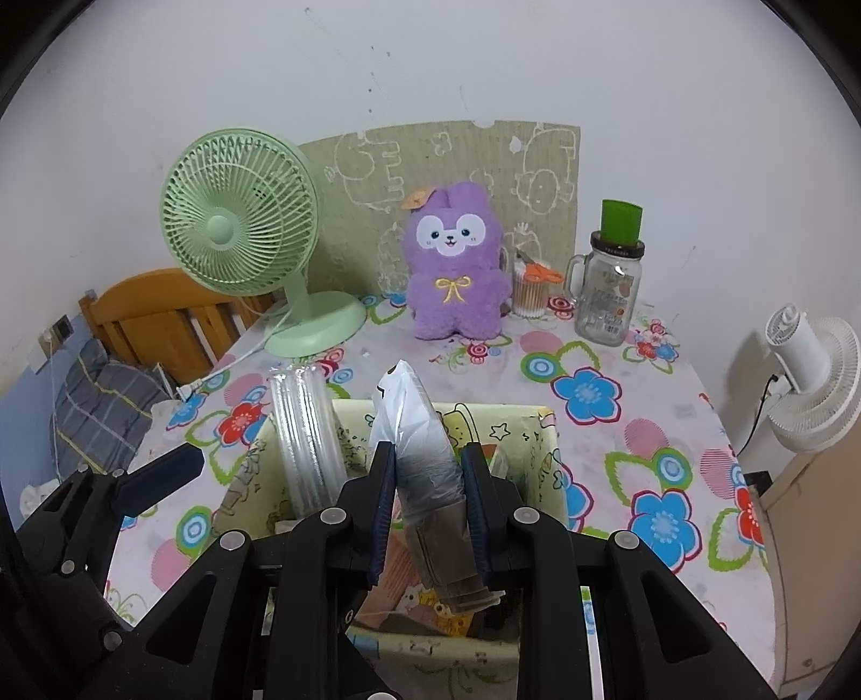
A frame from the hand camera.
- the purple plush @ column 458, row 287 measured width (inches): 4.7
- depth at the purple plush @ column 458, row 287 (inches): 15.8
